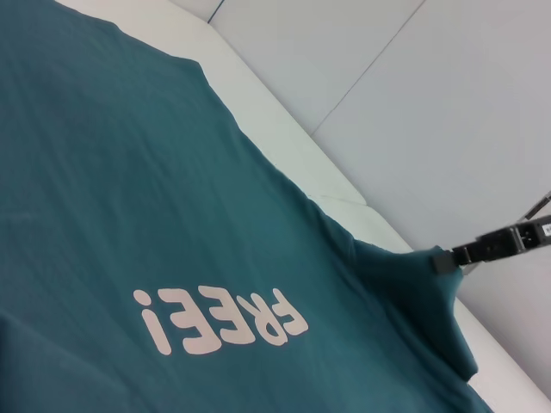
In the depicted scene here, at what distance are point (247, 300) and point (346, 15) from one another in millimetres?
755

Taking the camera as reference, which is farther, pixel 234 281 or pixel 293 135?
pixel 293 135

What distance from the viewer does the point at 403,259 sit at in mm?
574

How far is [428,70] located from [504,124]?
0.16m

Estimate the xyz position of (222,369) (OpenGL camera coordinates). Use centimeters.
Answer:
(-3.1, -10.5, -34.7)

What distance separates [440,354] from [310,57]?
682 millimetres

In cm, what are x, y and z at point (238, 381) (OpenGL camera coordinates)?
(-2.1, -11.3, -34.8)

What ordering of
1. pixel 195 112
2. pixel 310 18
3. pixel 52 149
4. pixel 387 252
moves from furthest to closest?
pixel 310 18 > pixel 195 112 > pixel 387 252 > pixel 52 149

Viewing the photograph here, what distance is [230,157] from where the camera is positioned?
0.65m

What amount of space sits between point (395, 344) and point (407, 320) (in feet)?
0.18

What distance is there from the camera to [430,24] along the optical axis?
0.92 meters

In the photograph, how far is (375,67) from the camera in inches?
38.30

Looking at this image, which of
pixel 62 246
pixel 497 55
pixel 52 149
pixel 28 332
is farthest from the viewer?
pixel 497 55

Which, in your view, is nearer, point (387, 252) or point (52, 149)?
point (52, 149)

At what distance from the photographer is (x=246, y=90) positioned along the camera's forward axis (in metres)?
0.97

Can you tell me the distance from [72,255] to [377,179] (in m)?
0.70

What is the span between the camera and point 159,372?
308 millimetres

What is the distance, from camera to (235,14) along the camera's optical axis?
1173mm

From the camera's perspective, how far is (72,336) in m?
0.29

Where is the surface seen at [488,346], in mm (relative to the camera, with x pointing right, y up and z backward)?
(315, -197, -764)

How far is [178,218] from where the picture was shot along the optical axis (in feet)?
1.49

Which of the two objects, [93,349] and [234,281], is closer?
[93,349]

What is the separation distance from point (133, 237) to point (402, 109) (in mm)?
672
